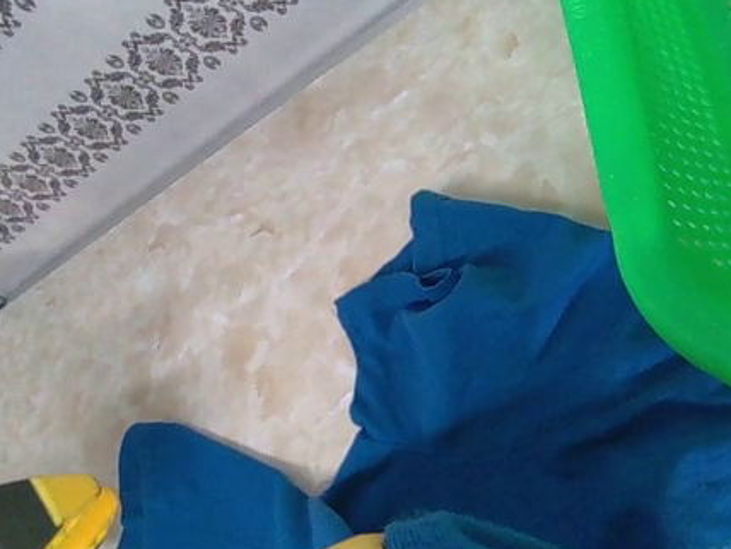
<question>The point at [330, 401] is how far from the camera?</question>
<answer>Its depth is about 41cm.</answer>
<question>The point at [202, 520] is how far from the camera?</question>
<answer>Its depth is about 44cm.</answer>
<question>The point at [470, 380] is how far from the camera?</question>
<answer>Its depth is about 33cm.</answer>
<question>The point at [477, 368] is how far from the camera?</question>
<answer>Its depth is about 33cm.</answer>
<question>The point at [280, 158] is how far from the camera?</question>
<answer>Its depth is about 54cm.</answer>
